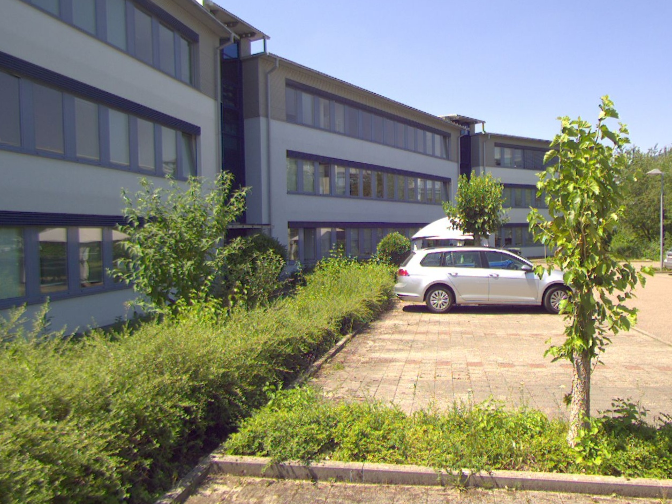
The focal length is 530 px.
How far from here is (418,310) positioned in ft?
37.4

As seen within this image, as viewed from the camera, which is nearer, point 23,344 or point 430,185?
point 23,344

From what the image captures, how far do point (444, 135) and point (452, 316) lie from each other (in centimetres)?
3008

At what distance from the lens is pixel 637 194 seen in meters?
35.6

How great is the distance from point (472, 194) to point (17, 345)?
10966 mm

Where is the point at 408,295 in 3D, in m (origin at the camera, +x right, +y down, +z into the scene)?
(1.69, 0.95, 11.89)

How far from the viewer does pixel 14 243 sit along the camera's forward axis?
12.7 metres

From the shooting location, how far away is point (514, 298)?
37.4 feet

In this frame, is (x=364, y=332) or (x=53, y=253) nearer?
(x=364, y=332)

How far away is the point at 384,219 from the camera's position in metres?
31.7

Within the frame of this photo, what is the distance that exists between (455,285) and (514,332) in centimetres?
316

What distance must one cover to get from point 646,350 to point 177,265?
6702mm

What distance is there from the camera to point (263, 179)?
24.0 meters

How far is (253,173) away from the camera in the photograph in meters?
24.0

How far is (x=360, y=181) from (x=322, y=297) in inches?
807

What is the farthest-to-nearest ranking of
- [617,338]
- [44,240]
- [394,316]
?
[44,240] → [394,316] → [617,338]

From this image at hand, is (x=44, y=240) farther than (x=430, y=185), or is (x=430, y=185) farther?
(x=430, y=185)

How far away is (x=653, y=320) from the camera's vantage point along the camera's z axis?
30.6ft

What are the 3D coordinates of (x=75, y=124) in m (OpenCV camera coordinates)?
(-6.54, -3.13, 14.38)

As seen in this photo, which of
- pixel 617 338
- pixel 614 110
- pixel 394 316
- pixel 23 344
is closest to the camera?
pixel 614 110

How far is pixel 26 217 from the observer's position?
41.7ft

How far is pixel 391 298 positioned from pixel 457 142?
28.5m

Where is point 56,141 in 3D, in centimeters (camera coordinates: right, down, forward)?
(-677, -260, 1389)
